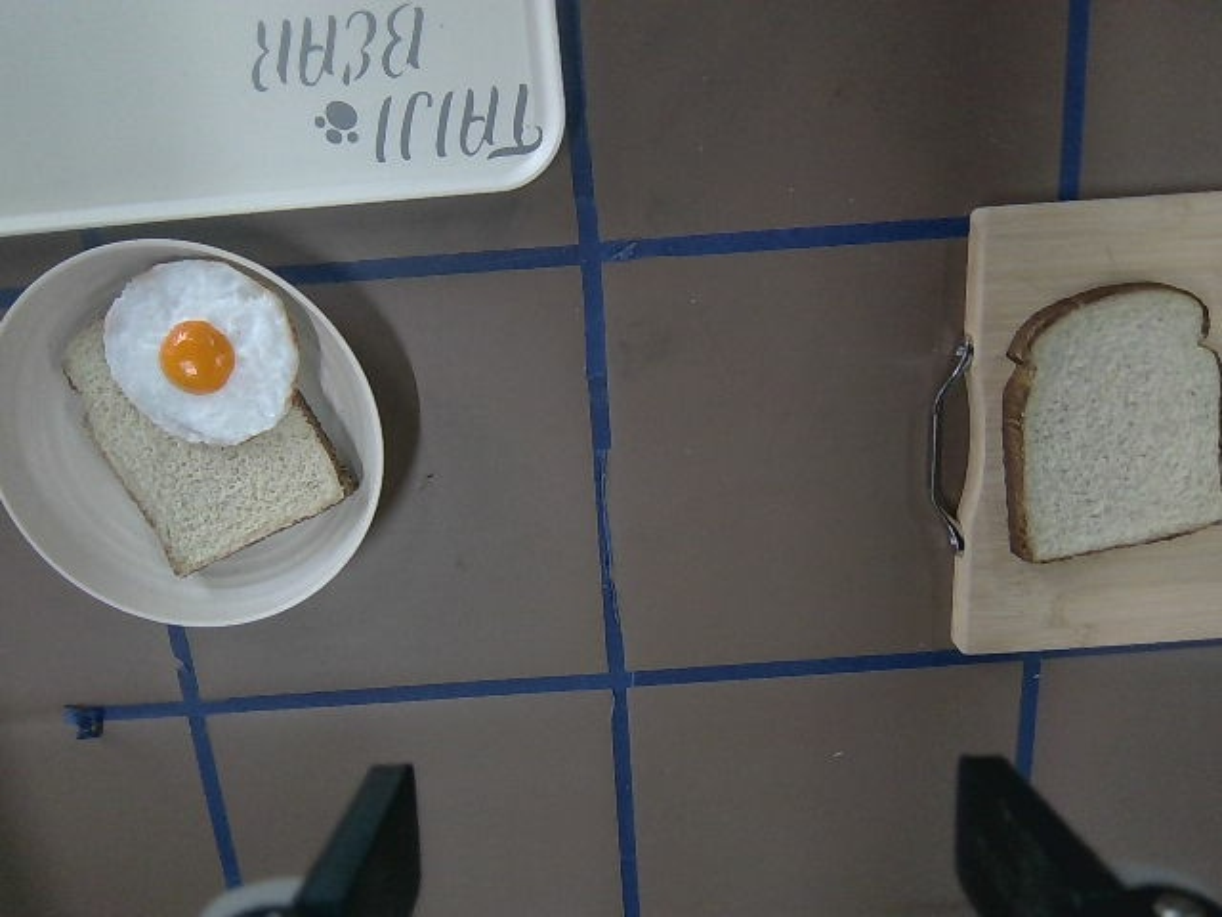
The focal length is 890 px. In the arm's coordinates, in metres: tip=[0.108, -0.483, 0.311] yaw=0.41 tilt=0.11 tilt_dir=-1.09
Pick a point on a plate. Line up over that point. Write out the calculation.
Plate: at (62, 491)
Spot straight below the gripper: (633, 437)
Offset right in the image: about -0.300 m
Offset up in the image: about -0.021 m
Image right, in the arm's axes = (cos(yaw), sin(yaw)) = (cos(0.41), sin(0.41)) = (0.917, 0.399)
Image up, in the arm's axes = (-sin(yaw), cos(yaw)) = (-0.399, 0.917)
Move = offset right * image right + offset up * image up = -0.300 * (0.917, 0.399) + (-0.021) * (-0.399, 0.917) = (-0.267, -0.139) m
Goal = tip + move = (0.108, -0.483) + (-0.267, -0.139) = (-0.159, -0.622) m
Distance to move = sqrt((-0.267)^2 + (-0.139)^2) = 0.301 m
Lined up to begin with (within 0.02 m)? 0.301 >= 0.02, so no
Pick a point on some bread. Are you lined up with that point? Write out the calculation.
Bread: at (1114, 390)
Spot straight below the gripper: (633, 437)
Offset right in the image: about 0.237 m
Offset up in the image: about 0.024 m
Image right, in the arm's axes = (cos(yaw), sin(yaw)) = (cos(0.41), sin(0.41)) = (0.917, 0.399)
Image up, in the arm's axes = (-sin(yaw), cos(yaw)) = (-0.399, 0.917)
Move = offset right * image right + offset up * image up = 0.237 * (0.917, 0.399) + 0.024 * (-0.399, 0.917) = (0.208, 0.117) m
Goal = tip + move = (0.108, -0.483) + (0.208, 0.117) = (0.316, -0.366) m
Distance to move = sqrt(0.208^2 + 0.117^2) = 0.239 m
Lined up (within 0.02 m)? 0.239 >= 0.02, so no
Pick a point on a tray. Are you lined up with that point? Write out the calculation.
Tray: at (149, 109)
Spot straight below the gripper: (633, 437)
Offset right in the image: about -0.227 m
Offset up in the image: about 0.165 m
Image right, in the arm's axes = (cos(yaw), sin(yaw)) = (cos(0.41), sin(0.41)) = (0.917, 0.399)
Image up, in the arm's axes = (-sin(yaw), cos(yaw)) = (-0.399, 0.917)
Move = offset right * image right + offset up * image up = -0.227 * (0.917, 0.399) + 0.165 * (-0.399, 0.917) = (-0.274, 0.061) m
Goal = tip + move = (0.108, -0.483) + (-0.274, 0.061) = (-0.166, -0.422) m
Distance to move = sqrt((-0.274)^2 + 0.061^2) = 0.281 m
Lined up (within 0.02 m)? 0.281 >= 0.02, so no
